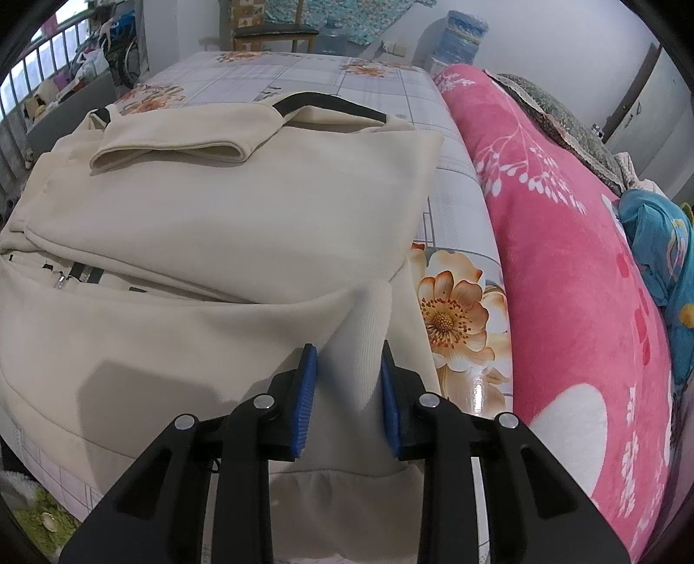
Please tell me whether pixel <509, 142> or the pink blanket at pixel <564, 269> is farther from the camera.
Pixel <509, 142>.
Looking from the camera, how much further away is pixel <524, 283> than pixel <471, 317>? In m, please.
0.027 metres.
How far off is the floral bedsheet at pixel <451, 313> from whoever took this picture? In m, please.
0.148 metres.
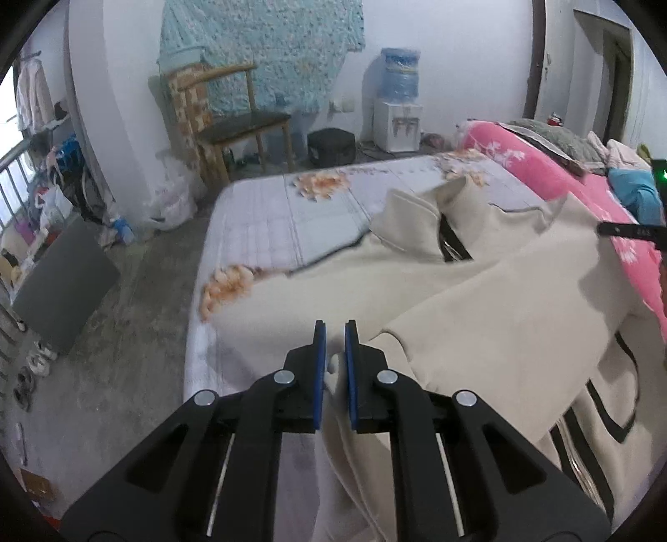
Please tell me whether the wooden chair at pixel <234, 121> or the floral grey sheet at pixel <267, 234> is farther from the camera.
The wooden chair.
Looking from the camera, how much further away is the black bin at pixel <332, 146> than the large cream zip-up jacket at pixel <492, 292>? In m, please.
1.145 metres.
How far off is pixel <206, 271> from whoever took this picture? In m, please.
0.293 metres.
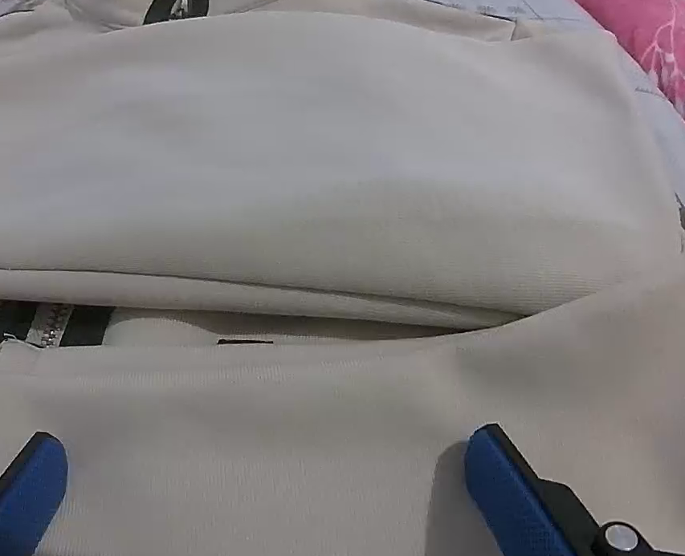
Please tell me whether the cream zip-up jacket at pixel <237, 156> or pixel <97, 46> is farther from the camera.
Pixel <97, 46>.
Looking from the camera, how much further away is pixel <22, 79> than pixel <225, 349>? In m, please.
0.069 metres.
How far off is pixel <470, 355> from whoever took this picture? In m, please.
0.123 metres.
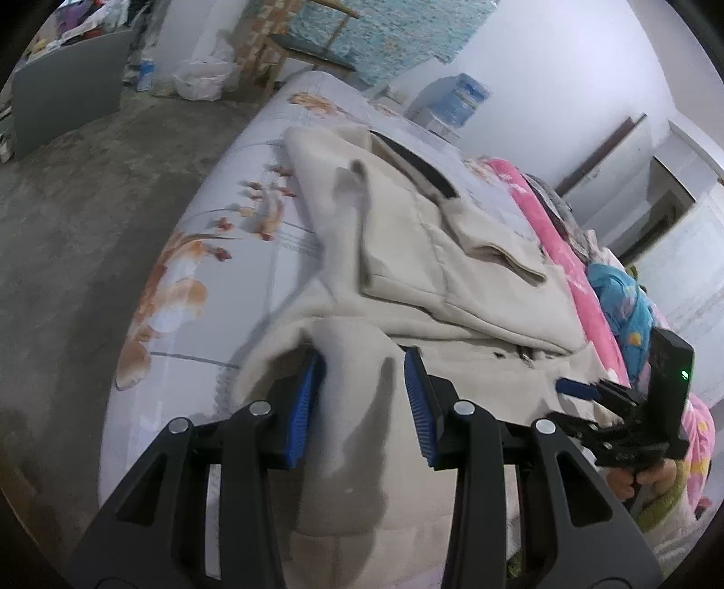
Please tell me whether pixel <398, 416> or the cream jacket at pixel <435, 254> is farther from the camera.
The cream jacket at pixel <435, 254>.
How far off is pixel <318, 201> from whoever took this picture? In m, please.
0.180 metres.
